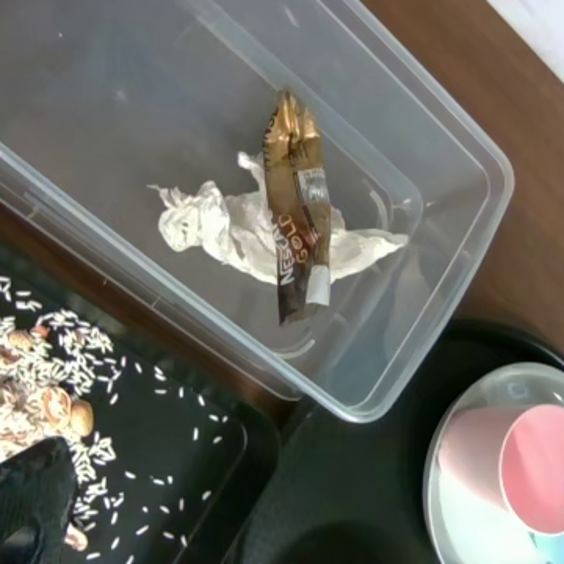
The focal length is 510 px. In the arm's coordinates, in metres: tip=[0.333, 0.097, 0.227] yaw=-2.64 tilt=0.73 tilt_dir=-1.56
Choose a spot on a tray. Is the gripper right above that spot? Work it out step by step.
Tray: pixel (193, 441)
Going straight down, the gripper lands at: (173, 399)
Offset right in the image: about 0.013 m
Offset up in the image: about -0.026 m
Image right, in the arm's axes = (cos(yaw), sin(yaw)) = (cos(-2.64), sin(-2.64)) = (-0.877, -0.481)
Image up, in the arm's axes = (-sin(yaw), cos(yaw)) = (0.481, -0.877)
Move = offset right * image right + offset up * image up = 0.013 * (-0.877, -0.481) + (-0.026) * (0.481, -0.877) = (-0.024, 0.017) m
Target = tip + move = (0.333, 0.097) + (-0.024, 0.017) = (0.309, 0.114) m
Distance to move = sqrt((-0.024)^2 + 0.017^2) = 0.029 m
Lined up (within 0.02 m)? 0.029 >= 0.02, so no
